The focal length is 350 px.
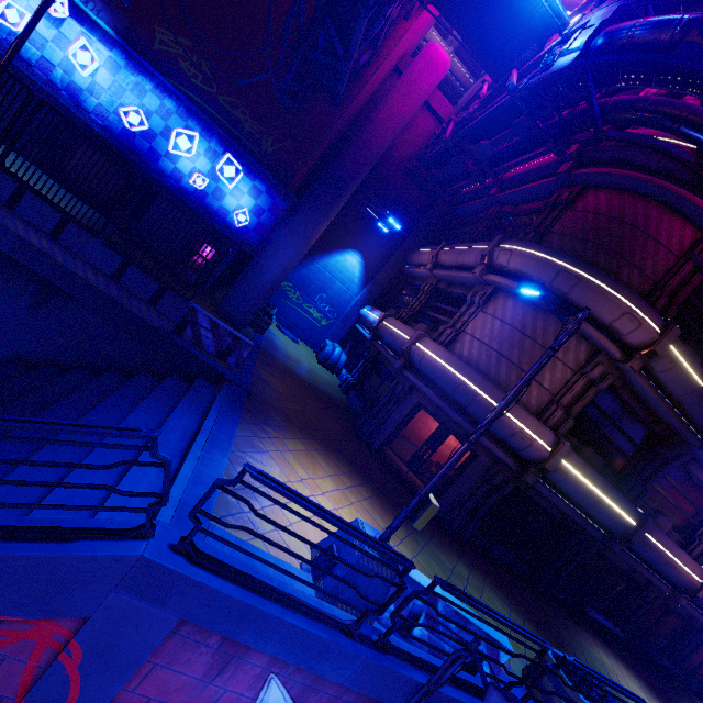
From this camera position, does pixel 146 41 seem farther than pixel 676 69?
Yes

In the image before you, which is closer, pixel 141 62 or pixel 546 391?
pixel 546 391

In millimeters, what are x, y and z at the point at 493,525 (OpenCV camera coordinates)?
(5185, 6346, 12812)

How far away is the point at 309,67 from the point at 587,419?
17202 mm

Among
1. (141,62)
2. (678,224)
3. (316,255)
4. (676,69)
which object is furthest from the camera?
(316,255)

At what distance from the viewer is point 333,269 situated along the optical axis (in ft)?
73.0

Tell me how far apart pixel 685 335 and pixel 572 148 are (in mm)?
7725

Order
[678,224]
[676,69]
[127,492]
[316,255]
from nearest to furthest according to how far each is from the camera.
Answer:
[127,492]
[676,69]
[678,224]
[316,255]

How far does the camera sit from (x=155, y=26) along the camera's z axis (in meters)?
13.1

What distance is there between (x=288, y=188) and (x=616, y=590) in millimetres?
22565

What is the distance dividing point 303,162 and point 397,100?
5.73 meters

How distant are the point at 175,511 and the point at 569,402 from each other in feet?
38.7

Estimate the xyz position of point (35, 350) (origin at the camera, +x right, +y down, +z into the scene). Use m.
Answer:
(-7.84, -0.01, 8.73)

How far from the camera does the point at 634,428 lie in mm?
12820

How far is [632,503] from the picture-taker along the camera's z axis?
12.8m

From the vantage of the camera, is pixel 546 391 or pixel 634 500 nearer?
pixel 546 391

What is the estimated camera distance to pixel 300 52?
1047 centimetres

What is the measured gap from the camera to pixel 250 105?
1429cm

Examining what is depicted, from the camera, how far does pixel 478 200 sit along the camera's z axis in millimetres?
19000

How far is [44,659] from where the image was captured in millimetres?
3693

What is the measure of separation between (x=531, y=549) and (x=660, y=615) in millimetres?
8661

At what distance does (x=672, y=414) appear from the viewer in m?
11.7

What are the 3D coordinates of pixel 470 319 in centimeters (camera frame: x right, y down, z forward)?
(449, -122, 1325)
